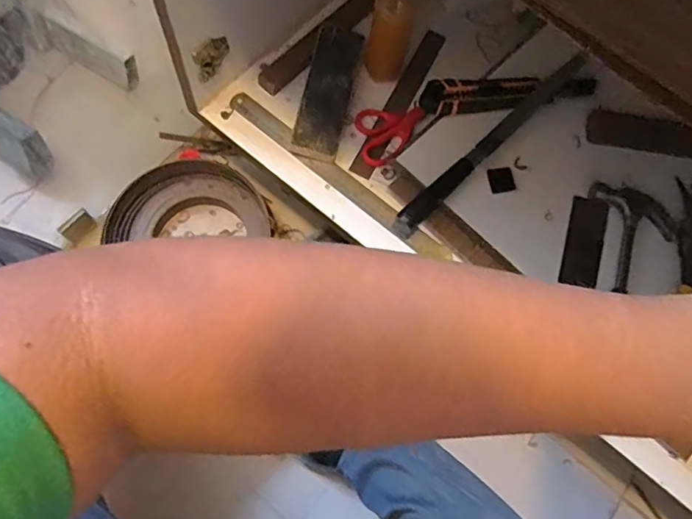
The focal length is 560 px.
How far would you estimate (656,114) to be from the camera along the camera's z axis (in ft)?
2.226

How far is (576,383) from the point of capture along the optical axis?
0.685 feet

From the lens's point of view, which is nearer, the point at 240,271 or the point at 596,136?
the point at 240,271

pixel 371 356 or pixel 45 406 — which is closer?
pixel 45 406

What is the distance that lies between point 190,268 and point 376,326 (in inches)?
2.73

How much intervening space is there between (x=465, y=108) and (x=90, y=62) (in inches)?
24.03

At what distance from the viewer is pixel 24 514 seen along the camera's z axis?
157 mm

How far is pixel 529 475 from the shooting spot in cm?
73.5

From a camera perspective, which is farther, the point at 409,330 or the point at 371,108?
the point at 371,108

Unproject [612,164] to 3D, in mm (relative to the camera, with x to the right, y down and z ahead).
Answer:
(325, -116, 675)

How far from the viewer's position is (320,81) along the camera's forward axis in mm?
707

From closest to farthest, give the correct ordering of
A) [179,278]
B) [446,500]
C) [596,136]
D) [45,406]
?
[45,406] < [179,278] < [446,500] < [596,136]

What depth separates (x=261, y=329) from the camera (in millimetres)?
188

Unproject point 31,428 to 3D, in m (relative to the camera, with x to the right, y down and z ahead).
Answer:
(-0.091, 0.049, 0.161)

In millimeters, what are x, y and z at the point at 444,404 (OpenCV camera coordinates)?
(37, 55, 211)

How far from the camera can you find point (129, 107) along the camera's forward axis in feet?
2.973

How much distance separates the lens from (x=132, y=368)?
177mm

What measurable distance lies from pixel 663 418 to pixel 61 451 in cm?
21.3

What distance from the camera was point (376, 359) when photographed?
0.198 metres

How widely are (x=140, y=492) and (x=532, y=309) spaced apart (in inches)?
27.39

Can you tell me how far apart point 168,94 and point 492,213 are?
0.568 m

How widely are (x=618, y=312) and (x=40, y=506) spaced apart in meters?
0.208

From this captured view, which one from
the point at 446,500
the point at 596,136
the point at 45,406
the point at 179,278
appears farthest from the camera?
the point at 596,136
